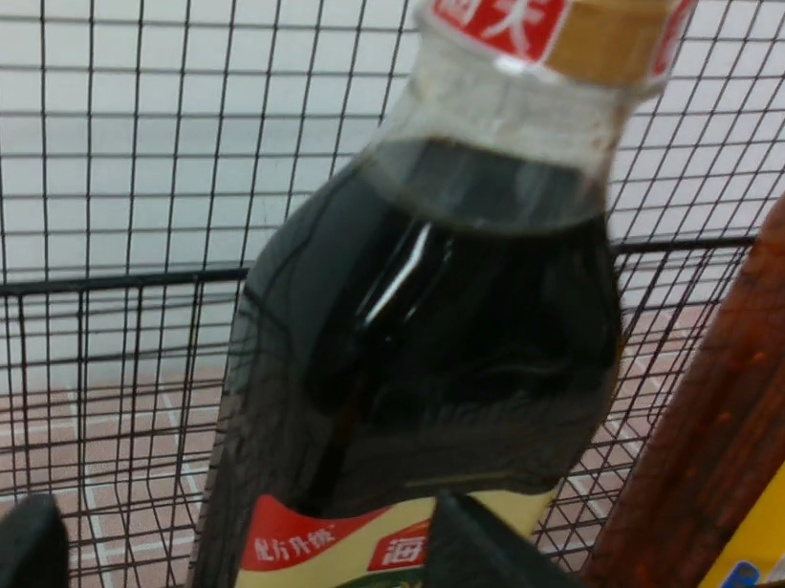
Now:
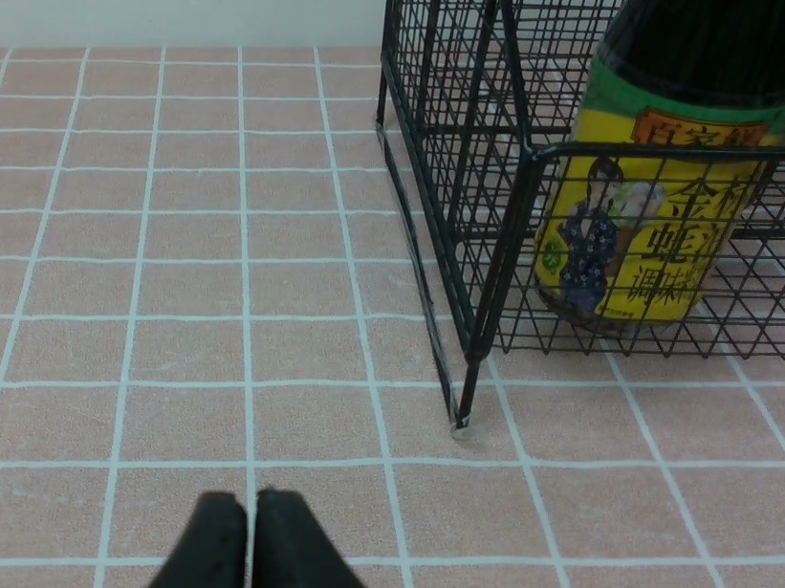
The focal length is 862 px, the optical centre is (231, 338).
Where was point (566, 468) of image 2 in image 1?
out of view
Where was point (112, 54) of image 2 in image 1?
out of view
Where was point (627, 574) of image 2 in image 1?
out of view
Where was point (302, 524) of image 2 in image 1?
on the gripper
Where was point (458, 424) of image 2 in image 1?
out of view
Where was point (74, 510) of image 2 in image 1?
out of view
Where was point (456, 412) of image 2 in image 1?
out of view
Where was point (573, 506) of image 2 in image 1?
out of view
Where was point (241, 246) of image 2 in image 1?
out of view
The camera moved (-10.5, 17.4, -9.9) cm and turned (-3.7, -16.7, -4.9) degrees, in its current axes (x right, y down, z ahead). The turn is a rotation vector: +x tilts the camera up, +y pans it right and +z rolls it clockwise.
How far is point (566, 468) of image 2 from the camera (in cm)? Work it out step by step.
Match in image 1: out of view, so can't triangulate
Depth by eye ~ 31.8 cm
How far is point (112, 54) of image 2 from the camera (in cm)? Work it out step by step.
Match in image 1: out of view, so can't triangulate
Depth by eye ~ 57.7 cm
